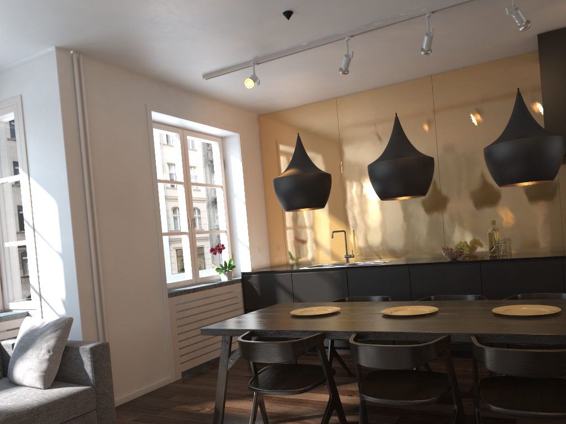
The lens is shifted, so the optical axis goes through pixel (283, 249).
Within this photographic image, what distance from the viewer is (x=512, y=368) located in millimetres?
2067

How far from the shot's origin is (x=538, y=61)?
15.1ft

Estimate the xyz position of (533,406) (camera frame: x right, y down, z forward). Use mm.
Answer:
(1100, 694, 2145)

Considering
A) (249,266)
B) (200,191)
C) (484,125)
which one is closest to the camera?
(484,125)

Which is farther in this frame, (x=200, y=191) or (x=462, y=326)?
(x=200, y=191)

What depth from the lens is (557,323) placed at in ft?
8.00

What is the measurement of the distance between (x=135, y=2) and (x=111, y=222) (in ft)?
5.51

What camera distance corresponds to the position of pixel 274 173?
6.05m

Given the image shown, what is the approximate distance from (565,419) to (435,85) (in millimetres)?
3462

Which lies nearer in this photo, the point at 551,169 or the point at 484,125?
the point at 551,169

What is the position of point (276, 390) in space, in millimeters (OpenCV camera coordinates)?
(-35, 782, 2690)

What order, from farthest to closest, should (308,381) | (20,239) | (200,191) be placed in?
(200,191) > (20,239) > (308,381)

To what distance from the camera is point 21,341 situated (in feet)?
10.3

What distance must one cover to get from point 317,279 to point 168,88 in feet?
7.84

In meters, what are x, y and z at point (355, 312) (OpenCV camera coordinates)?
(0.49, 0.43, 3.31)

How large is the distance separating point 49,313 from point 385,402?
2.76m

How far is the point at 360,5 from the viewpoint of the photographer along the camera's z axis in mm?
3394

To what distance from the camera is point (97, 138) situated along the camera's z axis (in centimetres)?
391

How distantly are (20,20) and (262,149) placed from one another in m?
3.28

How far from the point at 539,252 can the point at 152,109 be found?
12.6 ft

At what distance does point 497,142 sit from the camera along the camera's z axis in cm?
269

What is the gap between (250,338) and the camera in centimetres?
299

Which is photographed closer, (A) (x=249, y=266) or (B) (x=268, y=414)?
(B) (x=268, y=414)
